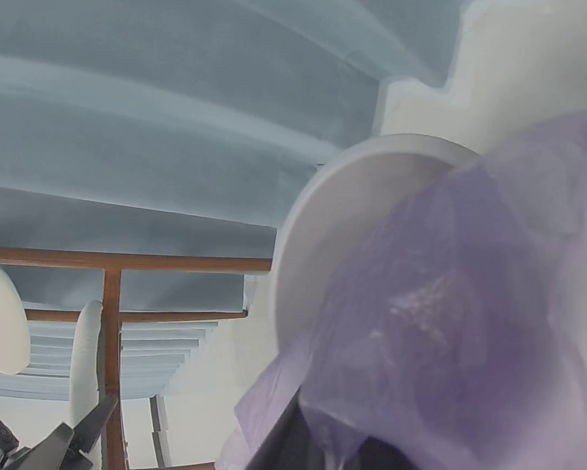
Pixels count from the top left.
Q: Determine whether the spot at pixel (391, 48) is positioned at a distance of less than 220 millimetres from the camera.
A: no
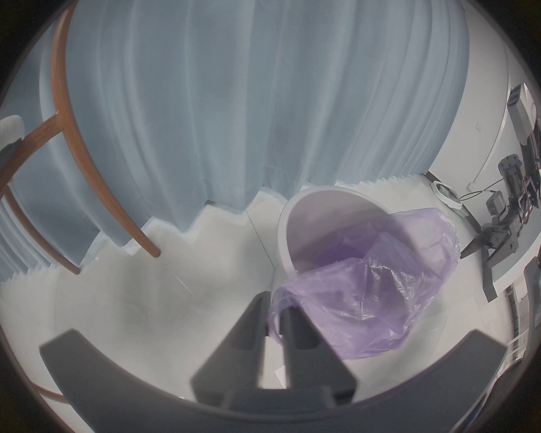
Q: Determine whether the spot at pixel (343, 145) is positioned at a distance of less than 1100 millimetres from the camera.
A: yes
